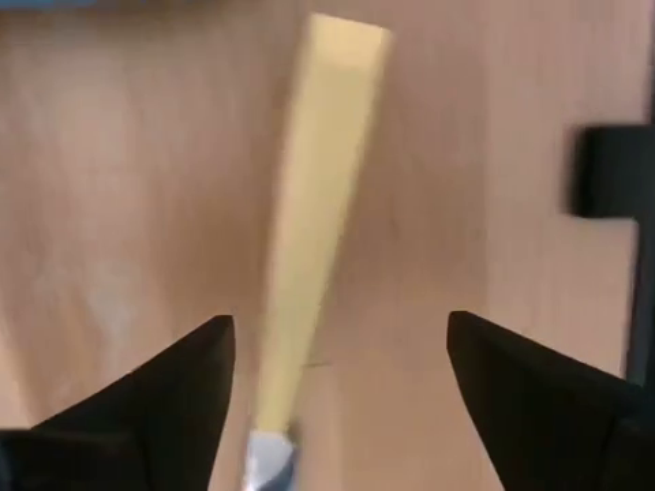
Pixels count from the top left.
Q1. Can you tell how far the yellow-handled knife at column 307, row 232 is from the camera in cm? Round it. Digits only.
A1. 12

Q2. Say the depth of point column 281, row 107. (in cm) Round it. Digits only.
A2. 11

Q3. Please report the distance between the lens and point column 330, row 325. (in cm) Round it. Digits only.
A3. 13

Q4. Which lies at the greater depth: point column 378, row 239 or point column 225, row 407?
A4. point column 378, row 239

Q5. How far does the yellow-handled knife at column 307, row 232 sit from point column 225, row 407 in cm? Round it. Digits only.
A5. 5

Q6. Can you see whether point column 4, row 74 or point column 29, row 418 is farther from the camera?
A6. point column 29, row 418

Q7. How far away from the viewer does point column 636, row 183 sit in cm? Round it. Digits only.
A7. 12

